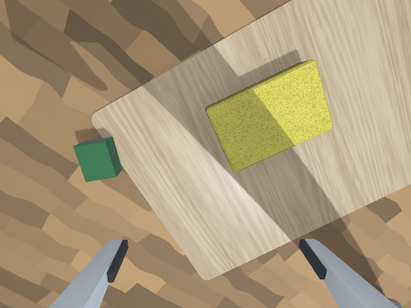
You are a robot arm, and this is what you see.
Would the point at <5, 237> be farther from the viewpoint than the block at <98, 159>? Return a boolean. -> true
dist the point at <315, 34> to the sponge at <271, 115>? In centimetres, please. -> approx. 9.4 cm
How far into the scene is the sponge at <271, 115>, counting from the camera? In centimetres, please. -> approx. 20.0 cm
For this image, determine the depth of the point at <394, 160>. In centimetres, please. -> approx. 25.4 cm
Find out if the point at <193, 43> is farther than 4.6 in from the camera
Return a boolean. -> true
